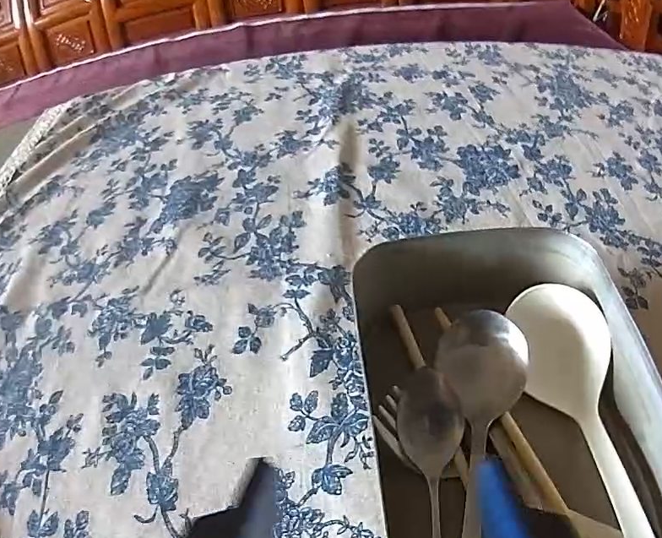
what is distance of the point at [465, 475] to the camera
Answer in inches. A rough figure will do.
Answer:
The camera is 8 inches from the point at [465, 475].
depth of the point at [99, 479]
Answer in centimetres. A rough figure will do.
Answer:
Depth: 23 centimetres.
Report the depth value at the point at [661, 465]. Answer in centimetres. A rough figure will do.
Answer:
Estimated at 17 centimetres.
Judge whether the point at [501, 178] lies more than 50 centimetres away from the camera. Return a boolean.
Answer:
False
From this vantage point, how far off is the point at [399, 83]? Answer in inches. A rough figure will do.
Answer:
About 20 inches from the camera.
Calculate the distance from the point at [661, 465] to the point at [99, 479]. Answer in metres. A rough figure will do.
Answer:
Straight line: 0.26 metres.
